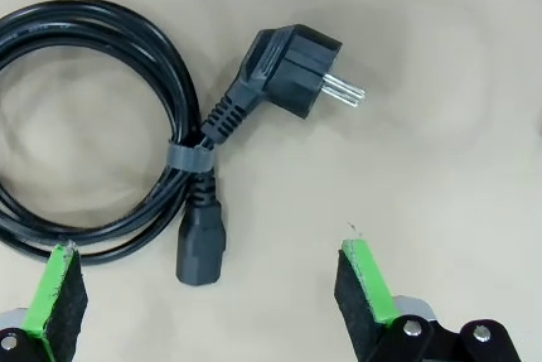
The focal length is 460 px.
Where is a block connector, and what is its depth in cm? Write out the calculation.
Location: (197, 252)
Endpoints: (181, 226), (225, 229)
Size in pixels = √((225 - 181)² + (229 - 226)²) = 44 px
Actual size ≈ 2.1 cm
Depth = focal length · actual size / size in pixels = 460 · 2.1 / 44 = 22.0 cm
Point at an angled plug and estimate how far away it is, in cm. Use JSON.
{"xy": [301, 71], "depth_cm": 18.2}
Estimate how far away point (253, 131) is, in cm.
22.0
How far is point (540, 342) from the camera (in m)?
0.280
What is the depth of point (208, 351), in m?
0.253
